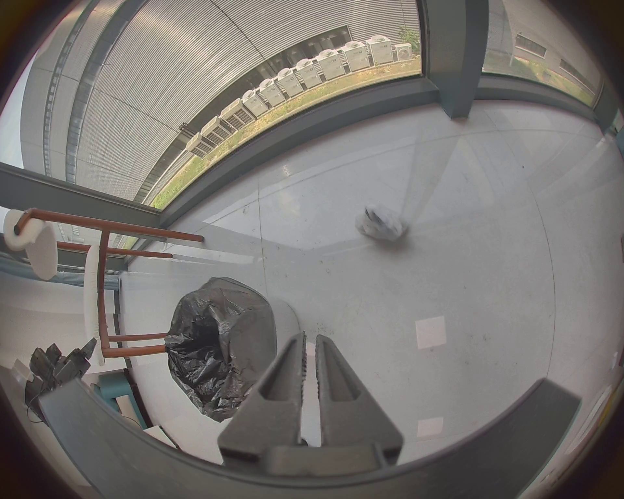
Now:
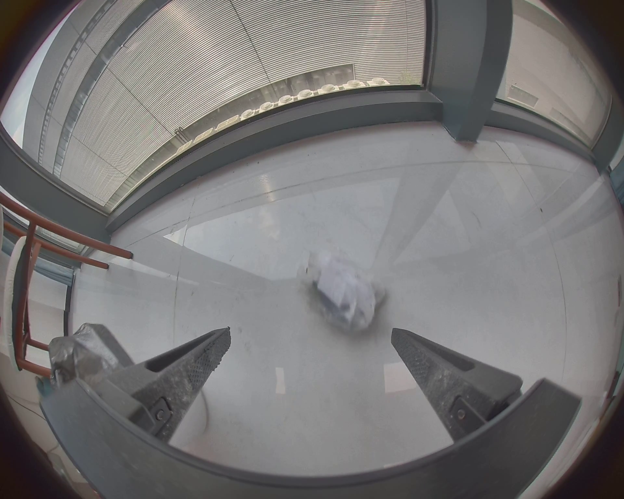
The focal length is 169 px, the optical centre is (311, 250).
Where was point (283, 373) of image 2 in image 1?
[351, 284]
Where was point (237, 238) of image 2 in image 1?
[305, 205]
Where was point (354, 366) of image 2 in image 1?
[394, 272]
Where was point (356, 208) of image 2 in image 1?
[384, 177]
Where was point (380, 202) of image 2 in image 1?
[399, 171]
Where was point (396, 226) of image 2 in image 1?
[411, 186]
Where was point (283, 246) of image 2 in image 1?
[340, 205]
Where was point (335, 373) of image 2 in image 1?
[383, 278]
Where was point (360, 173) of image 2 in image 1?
[384, 152]
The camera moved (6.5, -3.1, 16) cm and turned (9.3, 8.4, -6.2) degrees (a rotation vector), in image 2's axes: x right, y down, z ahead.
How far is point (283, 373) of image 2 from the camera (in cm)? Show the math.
Match in image 1: (351, 284)
Lens distortion: too large to triangulate
Depth by eye ≈ 20.9 cm
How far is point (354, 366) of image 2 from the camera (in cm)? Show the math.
Match in image 1: (394, 272)
Lens distortion: too large to triangulate
Depth by eye ≈ 19.1 cm
